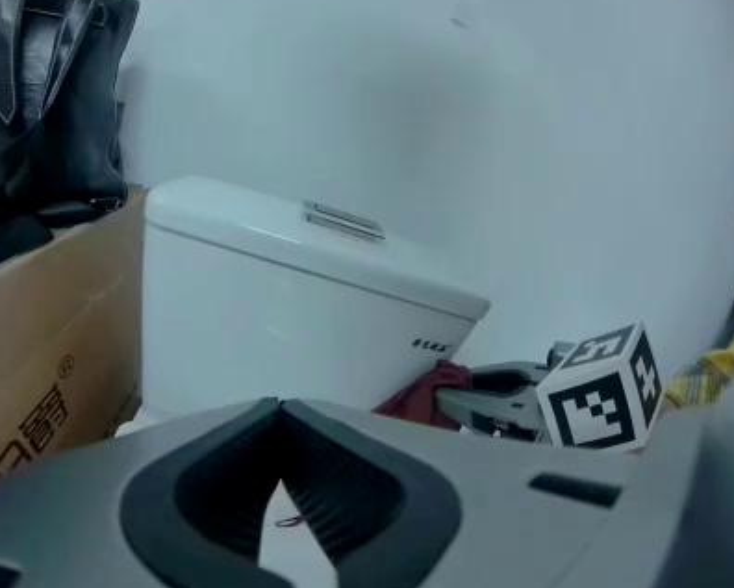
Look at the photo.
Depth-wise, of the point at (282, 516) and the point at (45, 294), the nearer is the point at (45, 294).
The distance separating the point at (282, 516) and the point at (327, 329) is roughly 0.238 m.
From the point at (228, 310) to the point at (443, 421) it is 0.252 m.
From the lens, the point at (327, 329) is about 0.270 m away.
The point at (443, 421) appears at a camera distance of 0.300 m.
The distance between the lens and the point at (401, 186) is 0.429 m.
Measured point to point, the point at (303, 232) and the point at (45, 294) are 0.279 m apart.
